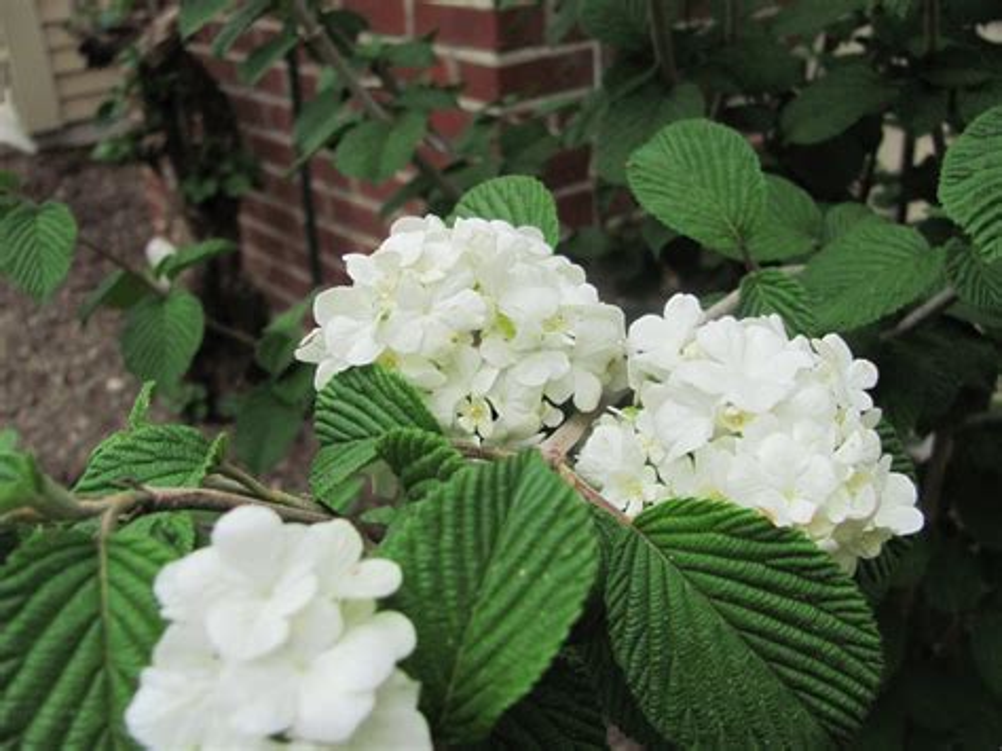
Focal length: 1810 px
Query: How about the veined green leaf seen at <700, 182>, does it exceed 6 centimetres across?
a) Yes b) No
Result: b
Query: How about the green leaf seen at <491, 587>, does it exceed 6 centimetres across?
a) No b) Yes
Result: a
Query: What is the depth value of the green leaf seen at <491, 587>?
a) 38.3 centimetres b) 75.5 centimetres c) 19.4 centimetres d) 149.1 centimetres
Result: a
Query: Next: overall length of the white flower cluster seen at <751, 430>.
a) 4.1 centimetres b) 14.0 centimetres c) 25.8 centimetres d) 7.5 centimetres
Result: d
Query: Report the depth value at the veined green leaf seen at <700, 182>.
a) 111.9 centimetres b) 60.4 centimetres
Result: b
